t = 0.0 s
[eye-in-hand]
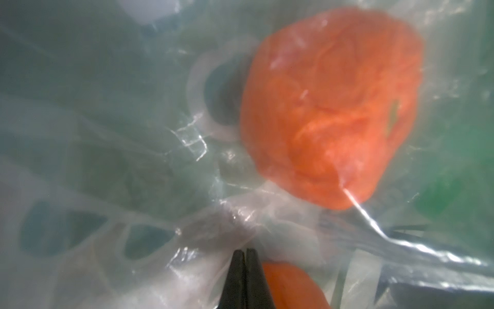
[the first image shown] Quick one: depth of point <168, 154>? 6.9cm
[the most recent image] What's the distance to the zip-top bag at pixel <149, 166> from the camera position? 6.8cm
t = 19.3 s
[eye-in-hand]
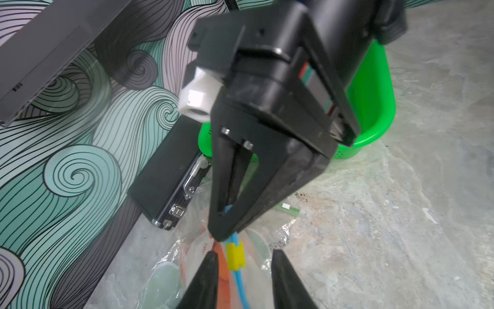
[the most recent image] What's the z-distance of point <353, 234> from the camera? 27.4cm
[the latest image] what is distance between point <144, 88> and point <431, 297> 70.4cm
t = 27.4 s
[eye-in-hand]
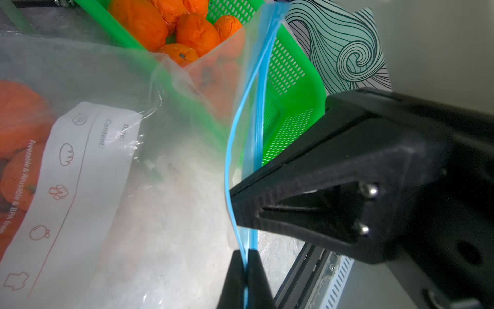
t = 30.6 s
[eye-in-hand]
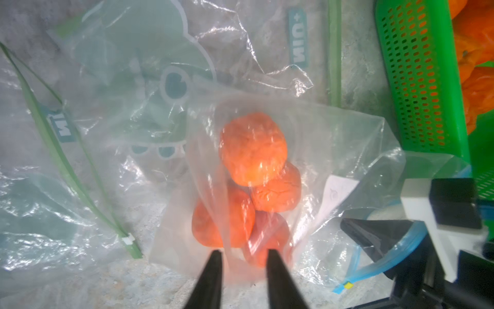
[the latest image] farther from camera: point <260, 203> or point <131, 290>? point <131, 290>
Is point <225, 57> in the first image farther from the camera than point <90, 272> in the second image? no
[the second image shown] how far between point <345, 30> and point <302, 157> 5.5cm
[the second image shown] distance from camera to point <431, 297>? 21.0cm
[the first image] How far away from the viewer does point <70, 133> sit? 5.5cm
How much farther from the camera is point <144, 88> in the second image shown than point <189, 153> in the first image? 44.7cm
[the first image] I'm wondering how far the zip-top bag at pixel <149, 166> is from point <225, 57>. 4.8cm
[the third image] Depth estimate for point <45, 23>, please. 22.4cm
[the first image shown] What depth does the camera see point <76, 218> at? 6.2cm
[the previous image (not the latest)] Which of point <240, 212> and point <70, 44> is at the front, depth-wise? point <240, 212>
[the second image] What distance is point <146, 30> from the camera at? 48.9cm
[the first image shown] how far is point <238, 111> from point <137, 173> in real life 4.6cm
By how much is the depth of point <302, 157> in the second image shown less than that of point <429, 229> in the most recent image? 8.2cm
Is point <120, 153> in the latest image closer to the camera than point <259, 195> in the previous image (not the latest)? no
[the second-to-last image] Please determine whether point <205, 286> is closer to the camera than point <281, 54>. yes
